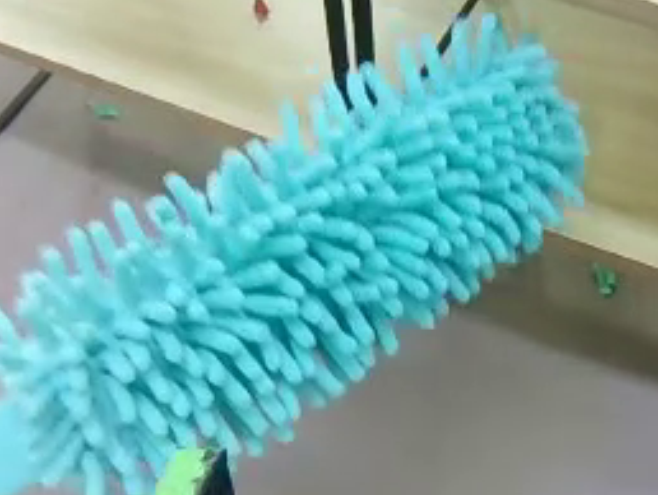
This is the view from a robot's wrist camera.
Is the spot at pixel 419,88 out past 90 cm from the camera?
No
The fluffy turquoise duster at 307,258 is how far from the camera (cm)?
35 cm
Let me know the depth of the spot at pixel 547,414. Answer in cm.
62 cm
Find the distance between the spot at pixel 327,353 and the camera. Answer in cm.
36 cm
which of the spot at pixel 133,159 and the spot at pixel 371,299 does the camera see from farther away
The spot at pixel 133,159
